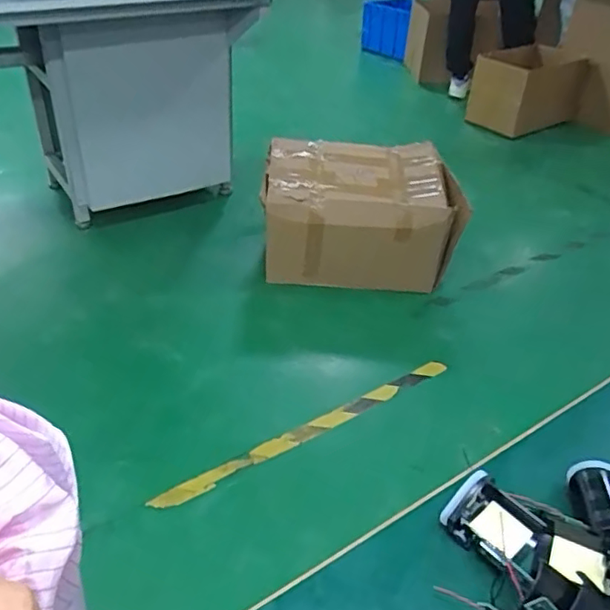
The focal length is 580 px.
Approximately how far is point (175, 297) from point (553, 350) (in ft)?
3.568

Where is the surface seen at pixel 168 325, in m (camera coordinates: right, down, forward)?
(-0.365, 0.054, 1.558)

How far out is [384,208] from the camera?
5.207 feet

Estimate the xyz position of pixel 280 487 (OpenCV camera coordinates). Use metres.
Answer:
(-0.050, 0.379, 1.211)

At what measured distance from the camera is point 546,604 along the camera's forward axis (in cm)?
24.3

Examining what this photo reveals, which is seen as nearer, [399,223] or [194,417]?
[194,417]

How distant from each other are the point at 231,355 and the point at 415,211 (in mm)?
619

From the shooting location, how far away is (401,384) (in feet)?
4.677

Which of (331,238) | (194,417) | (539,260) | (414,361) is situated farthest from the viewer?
(539,260)

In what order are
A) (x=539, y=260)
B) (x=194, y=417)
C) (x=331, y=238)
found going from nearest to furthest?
1. (x=194, y=417)
2. (x=331, y=238)
3. (x=539, y=260)

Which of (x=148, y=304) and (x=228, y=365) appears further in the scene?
(x=148, y=304)

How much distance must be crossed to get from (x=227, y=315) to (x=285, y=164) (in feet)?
1.684

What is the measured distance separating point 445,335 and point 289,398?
489mm

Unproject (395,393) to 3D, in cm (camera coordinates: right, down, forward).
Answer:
(21.5, 21.2, 139.7)

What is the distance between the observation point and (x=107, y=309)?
1.593 meters

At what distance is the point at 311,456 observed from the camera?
1.261 metres

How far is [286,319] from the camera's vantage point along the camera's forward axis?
1.623m

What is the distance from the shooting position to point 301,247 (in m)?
1.762

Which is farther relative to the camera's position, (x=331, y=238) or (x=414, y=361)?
(x=331, y=238)

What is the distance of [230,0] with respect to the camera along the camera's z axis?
1.638 metres

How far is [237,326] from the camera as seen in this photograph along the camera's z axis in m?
1.606

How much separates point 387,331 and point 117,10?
3.647ft

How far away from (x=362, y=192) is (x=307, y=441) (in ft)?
2.570
